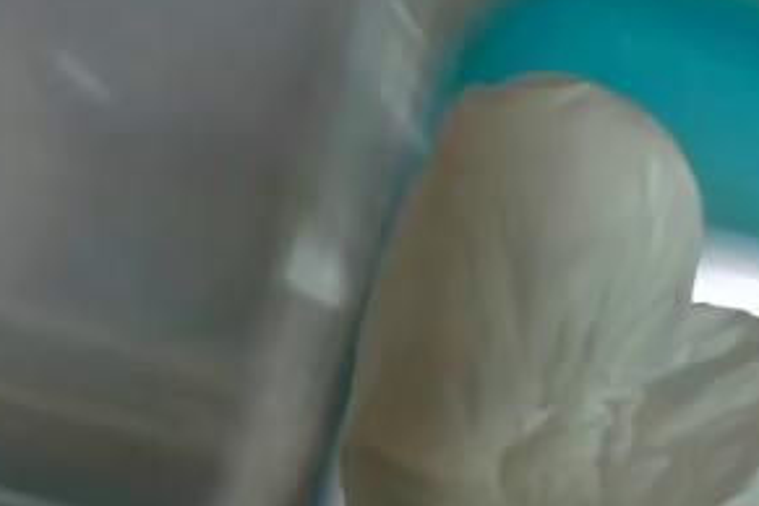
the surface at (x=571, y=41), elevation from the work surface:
0.0 cm.
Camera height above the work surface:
25.1 cm.
